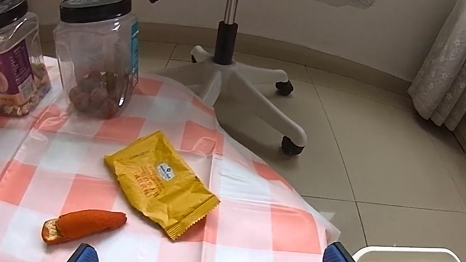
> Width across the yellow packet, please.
71mm
